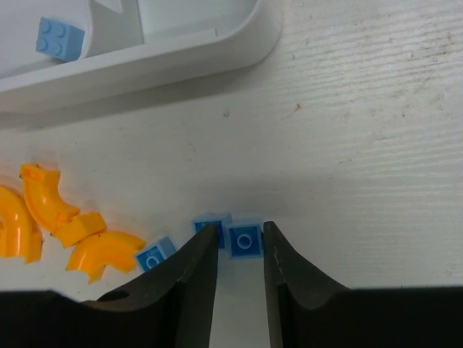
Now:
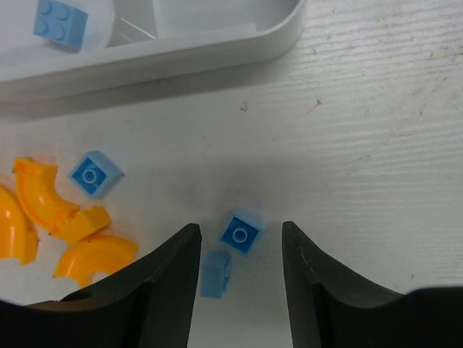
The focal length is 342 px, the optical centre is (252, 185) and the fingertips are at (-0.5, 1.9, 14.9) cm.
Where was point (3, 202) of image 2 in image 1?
[13, 205]
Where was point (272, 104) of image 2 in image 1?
[252, 110]
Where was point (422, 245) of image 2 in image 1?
[410, 252]
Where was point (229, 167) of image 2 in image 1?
[216, 171]
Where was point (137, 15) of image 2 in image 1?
[121, 29]
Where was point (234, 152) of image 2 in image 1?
[218, 156]
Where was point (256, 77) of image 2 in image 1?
[236, 84]
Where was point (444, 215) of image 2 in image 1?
[433, 221]
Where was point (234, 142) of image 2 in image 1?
[218, 146]
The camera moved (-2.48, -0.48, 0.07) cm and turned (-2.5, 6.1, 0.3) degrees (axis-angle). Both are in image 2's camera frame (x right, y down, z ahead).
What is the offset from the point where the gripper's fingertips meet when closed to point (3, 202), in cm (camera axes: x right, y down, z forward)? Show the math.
In image 1: (13, 205)
Lens distortion: small
Without the rotation = (13, 205) rotated by (2.5, -6.1, -0.3) degrees = (-45, 193)
Parallax in x = -45 − 3 = -48 px
Pixels from centre = -45 − 252 = -297 px
Depth = (focal length × move right − pixels from centre × move ahead) / parallax = (342 × (-2.48) − (-297) × 0.07) / (-48) = (-848.16 − (-20.79)) / (-48) = -827.37 / (-48) = 17.2 cm
Right of the camera ≈ -12.7 cm
Down from the camera ≈ 0.9 cm
From the fingertips = (right, down, depth) − fingertips = (-12.7, 0.9, 17.2) − (-0.5, 1.9, 14.9) = (-12.2, -1.0, 2.3) cm
If I closed now, would that point be between the fingertips? no
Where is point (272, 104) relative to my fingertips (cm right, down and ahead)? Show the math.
In image 1: (252, 110)
Lens distortion: small
Without the rotation = (252, 110) rotated by (2.5, -6.1, -0.3) degrees = (215, 94)
Parallax in x = 215 − 272 = -57 px
Pixels from centre = 215 − 252 = -37 px
Depth = (focal length × move right − pixels from centre × move ahead) / parallax = (342 × (-2.48) − (-37) × 0.07) / (-57) = (-848.16 − (-2.59)) / (-57) = -845.57 / (-57) = 14.8 cm
Right of the camera = (x − centre x) × depth / focal length = (272 − 252) × 14.8 / 342 = 0.9 cm
Down from the camera = (y − centre y) × depth / focal length = (104 − 185) × 14.8 / 342 = -3.5 cm
From the fingertips = (right, down, depth) − fingertips = (0.9, -3.5, 14.8) − (-0.5, 1.9, 14.9) = (1.4, -5.4, -0.1) cm
If I closed now, would that point be between the fingertips? no
